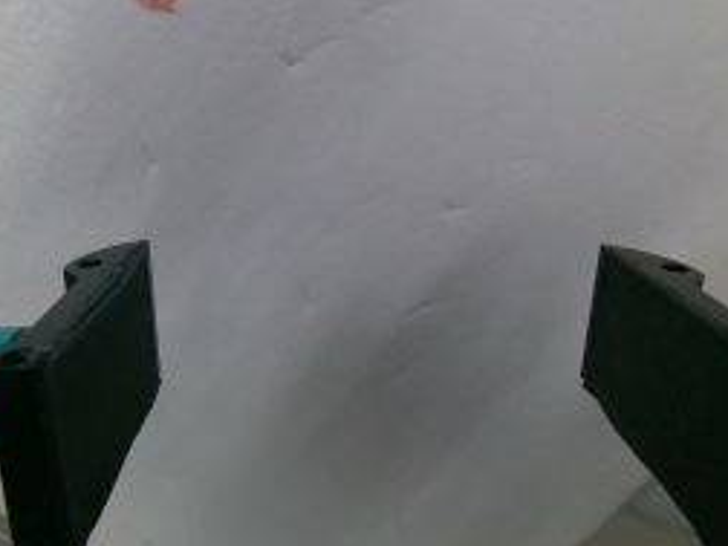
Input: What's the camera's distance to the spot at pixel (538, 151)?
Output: 12.4 centimetres
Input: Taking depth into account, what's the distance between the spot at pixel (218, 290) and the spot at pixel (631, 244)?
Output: 8.5 centimetres
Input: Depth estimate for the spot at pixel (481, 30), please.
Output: 11.8 centimetres
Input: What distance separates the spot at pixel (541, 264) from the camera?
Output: 13.1 centimetres
